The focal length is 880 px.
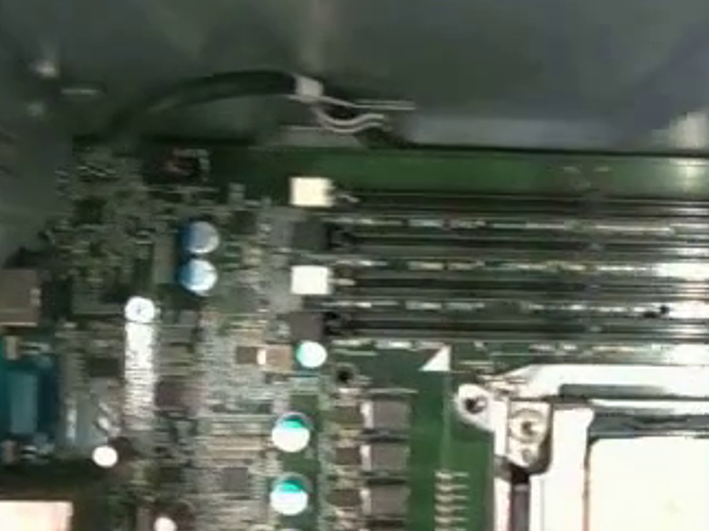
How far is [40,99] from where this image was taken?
0.15 meters

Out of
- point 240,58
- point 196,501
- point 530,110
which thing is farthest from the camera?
point 196,501

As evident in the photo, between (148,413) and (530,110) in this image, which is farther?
(148,413)

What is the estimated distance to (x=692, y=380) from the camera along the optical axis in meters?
0.21

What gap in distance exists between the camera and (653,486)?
208mm

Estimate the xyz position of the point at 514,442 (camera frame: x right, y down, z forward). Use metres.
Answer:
(0.039, 0.043, 0.211)

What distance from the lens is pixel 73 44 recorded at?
5.56 inches

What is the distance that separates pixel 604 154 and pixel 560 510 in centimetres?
8.8

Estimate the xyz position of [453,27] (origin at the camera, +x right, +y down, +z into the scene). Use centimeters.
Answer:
(1.6, -3.8, 13.8)

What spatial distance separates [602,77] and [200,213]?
10.2cm

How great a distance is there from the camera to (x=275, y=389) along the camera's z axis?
0.21m

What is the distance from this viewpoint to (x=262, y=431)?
0.21 meters

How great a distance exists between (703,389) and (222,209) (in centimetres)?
12.7

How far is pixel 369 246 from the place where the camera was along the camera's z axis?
213 millimetres

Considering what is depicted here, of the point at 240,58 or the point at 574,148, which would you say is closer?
the point at 240,58

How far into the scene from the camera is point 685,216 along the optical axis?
0.22 meters

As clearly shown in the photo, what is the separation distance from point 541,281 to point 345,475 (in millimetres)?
68

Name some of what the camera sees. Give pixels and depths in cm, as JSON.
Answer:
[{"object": "cpu cover", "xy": [563, 512], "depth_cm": 20.9}]
